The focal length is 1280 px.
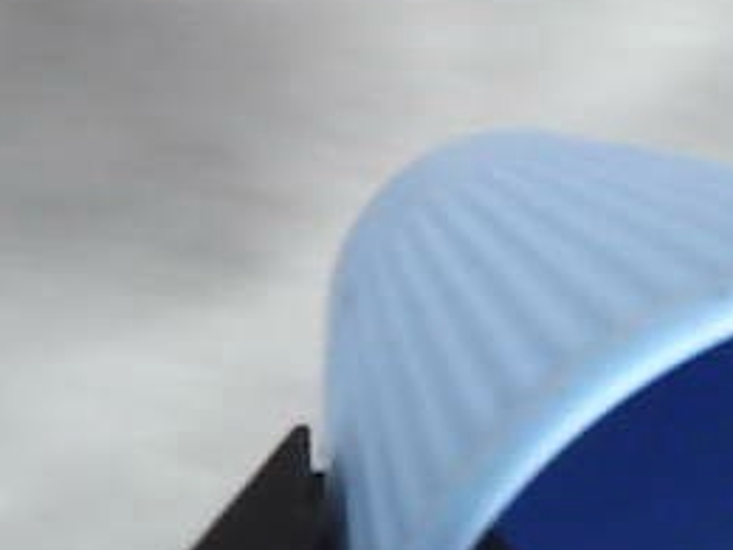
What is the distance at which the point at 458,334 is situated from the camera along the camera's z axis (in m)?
0.120

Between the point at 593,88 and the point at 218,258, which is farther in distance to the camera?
the point at 593,88

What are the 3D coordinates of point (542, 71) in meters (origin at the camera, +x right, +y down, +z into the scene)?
(0.038, -0.044, 0.277)

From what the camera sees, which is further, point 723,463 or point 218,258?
point 218,258

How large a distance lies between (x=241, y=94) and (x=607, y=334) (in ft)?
0.517

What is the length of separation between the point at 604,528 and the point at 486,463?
0.348 ft

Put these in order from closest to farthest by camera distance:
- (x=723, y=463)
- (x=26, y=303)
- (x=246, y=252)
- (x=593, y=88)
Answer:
(x=723, y=463), (x=26, y=303), (x=246, y=252), (x=593, y=88)

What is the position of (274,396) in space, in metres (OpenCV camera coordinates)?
(-0.018, 0.024, 0.257)

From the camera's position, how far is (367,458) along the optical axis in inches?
4.28

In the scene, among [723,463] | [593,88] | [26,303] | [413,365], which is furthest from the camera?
[593,88]

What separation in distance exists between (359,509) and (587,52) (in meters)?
0.200

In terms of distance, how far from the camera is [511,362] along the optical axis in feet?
0.323

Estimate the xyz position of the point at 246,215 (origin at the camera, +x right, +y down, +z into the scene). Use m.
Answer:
(-0.023, -0.011, 0.246)

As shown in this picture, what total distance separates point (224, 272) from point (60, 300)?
3.2cm

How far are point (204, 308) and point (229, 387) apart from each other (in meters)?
0.017

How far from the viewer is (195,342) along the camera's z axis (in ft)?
0.806

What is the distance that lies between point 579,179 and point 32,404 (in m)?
0.105

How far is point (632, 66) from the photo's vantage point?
29.0cm

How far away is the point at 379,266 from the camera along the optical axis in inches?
7.81

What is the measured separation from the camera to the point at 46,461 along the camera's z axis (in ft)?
0.769

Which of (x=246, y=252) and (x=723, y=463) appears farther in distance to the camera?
(x=246, y=252)

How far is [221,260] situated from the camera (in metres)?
0.245

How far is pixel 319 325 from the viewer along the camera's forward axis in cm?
25.9
